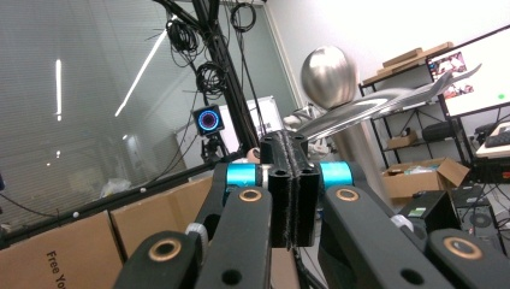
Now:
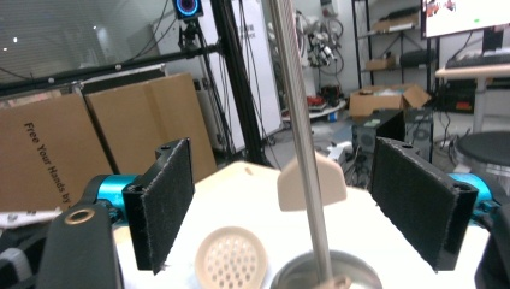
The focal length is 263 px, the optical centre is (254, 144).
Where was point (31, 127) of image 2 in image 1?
[54, 255]
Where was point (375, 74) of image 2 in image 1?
[400, 151]
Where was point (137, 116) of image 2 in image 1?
[161, 228]
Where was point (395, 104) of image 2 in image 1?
[432, 181]
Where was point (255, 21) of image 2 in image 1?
[271, 117]
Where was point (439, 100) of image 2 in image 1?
[480, 171]
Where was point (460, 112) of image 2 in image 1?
[509, 182]
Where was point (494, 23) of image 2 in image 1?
out of view
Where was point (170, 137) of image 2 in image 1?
hidden
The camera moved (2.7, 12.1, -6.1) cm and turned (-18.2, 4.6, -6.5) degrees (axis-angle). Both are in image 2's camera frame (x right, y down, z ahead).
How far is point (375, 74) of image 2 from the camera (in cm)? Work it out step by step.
Same point in image 1: (400, 151)
Lens distortion: small
Without the rotation = (400, 151) rotated by (18.2, -4.6, 6.5) degrees = (381, 82)
Shift in y = 82 − 74 = 8 px, too small to triangulate
Estimated depth ≈ 304.8 cm
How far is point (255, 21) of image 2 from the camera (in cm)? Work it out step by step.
Same point in image 1: (271, 117)
Lens distortion: small
Without the rotation = (271, 117) rotated by (18.2, -4.6, 6.5) degrees = (259, 28)
Shift in y = 28 − 21 = 7 px, too small to triangulate
Estimated depth ≈ 246.7 cm
